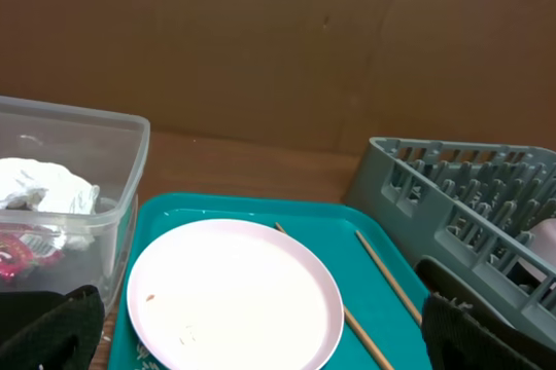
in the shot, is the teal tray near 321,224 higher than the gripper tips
Yes.

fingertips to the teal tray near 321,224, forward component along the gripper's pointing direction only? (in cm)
~30.4 cm.

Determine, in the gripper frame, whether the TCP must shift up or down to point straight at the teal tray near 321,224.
Down.

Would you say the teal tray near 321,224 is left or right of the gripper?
Right.

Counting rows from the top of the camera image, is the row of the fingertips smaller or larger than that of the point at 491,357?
Smaller.

